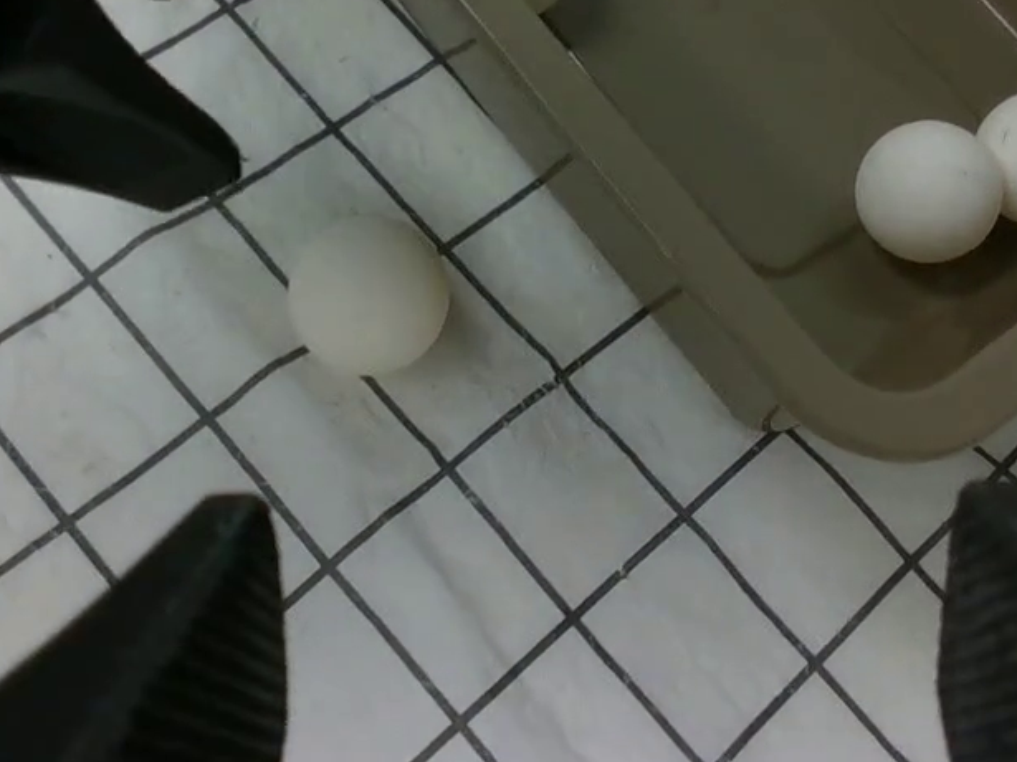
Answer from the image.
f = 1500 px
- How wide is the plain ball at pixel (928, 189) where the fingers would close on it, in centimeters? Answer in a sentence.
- A grasp on the plain ball at pixel (928, 189) requires a jaw opening of about 4.0 centimeters.
